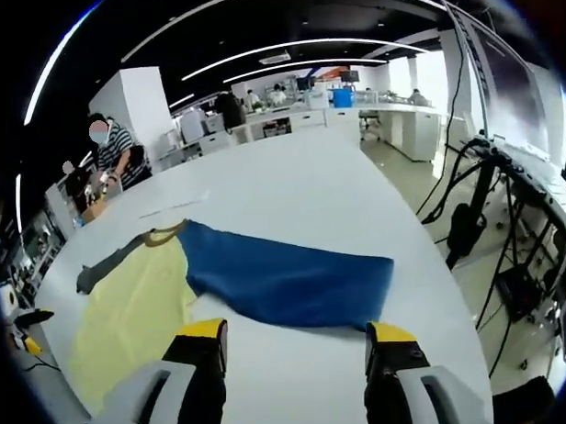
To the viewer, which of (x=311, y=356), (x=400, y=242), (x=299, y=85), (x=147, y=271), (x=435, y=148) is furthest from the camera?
(x=299, y=85)

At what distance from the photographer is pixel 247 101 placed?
4852 mm

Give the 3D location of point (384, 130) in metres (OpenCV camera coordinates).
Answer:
(1.727, -1.466, 2.852)

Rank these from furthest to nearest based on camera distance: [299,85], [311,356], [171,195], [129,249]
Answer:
[299,85] → [171,195] → [129,249] → [311,356]

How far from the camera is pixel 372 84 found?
4.225m

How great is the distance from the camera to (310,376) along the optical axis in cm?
12.3

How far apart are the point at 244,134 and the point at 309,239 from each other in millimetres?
2807

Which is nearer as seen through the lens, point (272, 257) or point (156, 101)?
point (272, 257)

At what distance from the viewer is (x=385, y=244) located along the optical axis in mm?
234

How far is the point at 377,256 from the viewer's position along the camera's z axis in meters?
0.221

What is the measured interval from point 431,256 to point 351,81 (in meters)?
5.278

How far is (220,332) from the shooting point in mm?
84

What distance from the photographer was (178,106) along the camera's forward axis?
4.787m

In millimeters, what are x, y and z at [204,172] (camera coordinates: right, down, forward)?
(-308, -158, 713)

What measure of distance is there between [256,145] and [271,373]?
2.988ft

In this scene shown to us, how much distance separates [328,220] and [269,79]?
20.685ft

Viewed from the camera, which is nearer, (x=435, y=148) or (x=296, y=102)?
(x=435, y=148)

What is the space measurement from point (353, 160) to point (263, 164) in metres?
0.277

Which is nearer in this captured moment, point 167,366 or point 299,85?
point 167,366

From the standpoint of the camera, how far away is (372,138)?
3404mm

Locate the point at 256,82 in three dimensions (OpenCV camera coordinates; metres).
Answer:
(-0.854, -4.072, 5.041)

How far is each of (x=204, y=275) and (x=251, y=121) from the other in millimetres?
2399

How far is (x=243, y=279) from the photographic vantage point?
23.3cm
